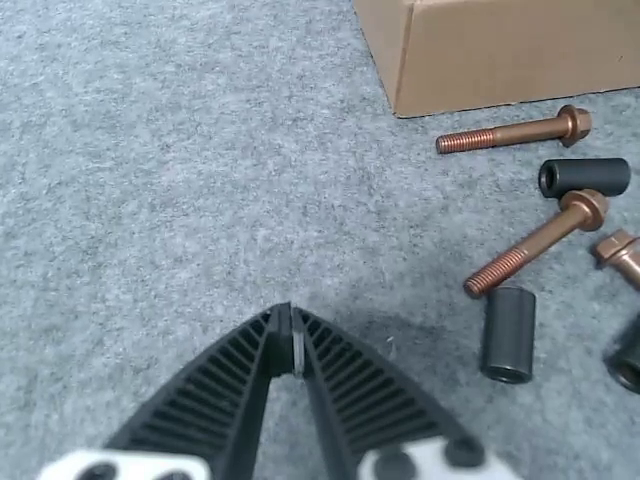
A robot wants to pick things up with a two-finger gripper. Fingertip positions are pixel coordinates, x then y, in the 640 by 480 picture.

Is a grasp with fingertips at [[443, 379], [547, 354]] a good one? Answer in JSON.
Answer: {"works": false, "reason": "slips"}

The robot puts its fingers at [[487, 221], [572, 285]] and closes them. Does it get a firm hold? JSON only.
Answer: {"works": true}

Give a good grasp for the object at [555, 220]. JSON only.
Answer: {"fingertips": [[485, 228], [572, 275]]}

